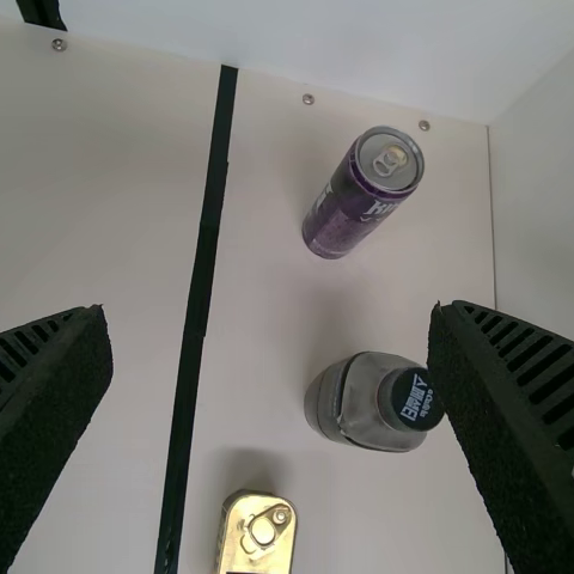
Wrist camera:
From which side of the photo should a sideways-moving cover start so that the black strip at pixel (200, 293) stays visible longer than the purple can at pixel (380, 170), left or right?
right
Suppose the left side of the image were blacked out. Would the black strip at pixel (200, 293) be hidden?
yes
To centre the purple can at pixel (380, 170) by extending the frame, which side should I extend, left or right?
right
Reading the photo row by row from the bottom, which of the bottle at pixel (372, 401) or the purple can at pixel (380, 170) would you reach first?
the bottle
